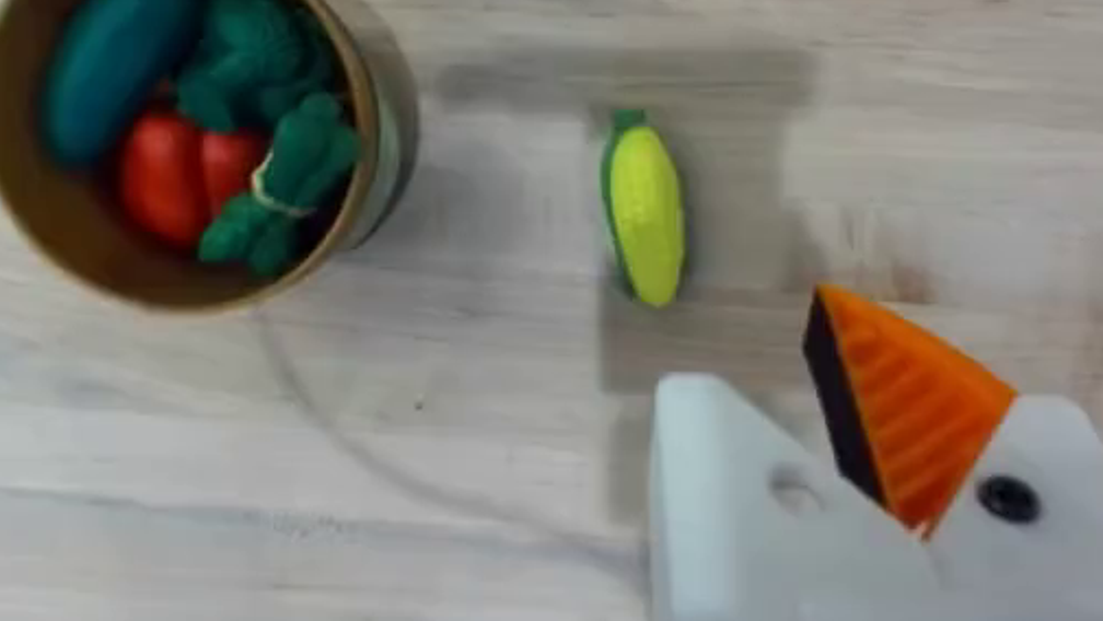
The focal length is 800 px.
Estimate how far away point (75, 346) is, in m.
0.40
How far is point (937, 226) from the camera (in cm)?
40.1
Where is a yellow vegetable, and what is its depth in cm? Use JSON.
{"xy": [646, 211], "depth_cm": 35.9}
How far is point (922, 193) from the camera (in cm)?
39.9
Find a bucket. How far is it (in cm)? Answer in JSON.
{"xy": [370, 125], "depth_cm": 30.2}
